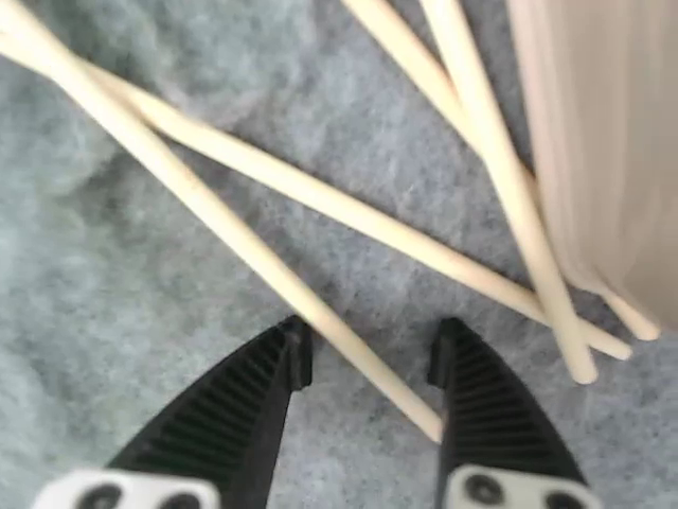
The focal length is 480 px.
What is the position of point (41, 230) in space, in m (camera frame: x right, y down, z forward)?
(-0.067, -0.005, 0.104)

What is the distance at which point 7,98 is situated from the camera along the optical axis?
0.09 m

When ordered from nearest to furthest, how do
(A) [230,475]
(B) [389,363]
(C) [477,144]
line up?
(A) [230,475]
(C) [477,144]
(B) [389,363]

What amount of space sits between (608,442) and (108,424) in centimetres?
13.9

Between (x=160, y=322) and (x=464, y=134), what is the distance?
8.2cm

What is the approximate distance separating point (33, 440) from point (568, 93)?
0.505 ft

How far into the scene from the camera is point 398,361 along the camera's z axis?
0.404 ft

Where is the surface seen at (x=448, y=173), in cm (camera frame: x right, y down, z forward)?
(2.2, -1.8, 10.4)

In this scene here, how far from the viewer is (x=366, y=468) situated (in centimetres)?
13.8

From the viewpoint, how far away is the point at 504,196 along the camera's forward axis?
0.339 ft

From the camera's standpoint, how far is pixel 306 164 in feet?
0.33

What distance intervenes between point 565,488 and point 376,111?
0.07 m

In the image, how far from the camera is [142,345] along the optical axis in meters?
0.12

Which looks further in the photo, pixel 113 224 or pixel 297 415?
pixel 297 415

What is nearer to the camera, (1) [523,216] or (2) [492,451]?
(2) [492,451]

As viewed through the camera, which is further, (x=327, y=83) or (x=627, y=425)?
(x=627, y=425)

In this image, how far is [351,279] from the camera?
113 mm

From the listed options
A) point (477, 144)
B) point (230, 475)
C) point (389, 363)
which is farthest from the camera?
point (389, 363)

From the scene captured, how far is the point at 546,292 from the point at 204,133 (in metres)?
0.08

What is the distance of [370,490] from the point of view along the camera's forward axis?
0.14 metres

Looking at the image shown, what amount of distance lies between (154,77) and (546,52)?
74mm

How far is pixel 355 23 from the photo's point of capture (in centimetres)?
9.2

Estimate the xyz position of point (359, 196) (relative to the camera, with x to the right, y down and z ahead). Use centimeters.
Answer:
(0.2, -1.3, 10.5)
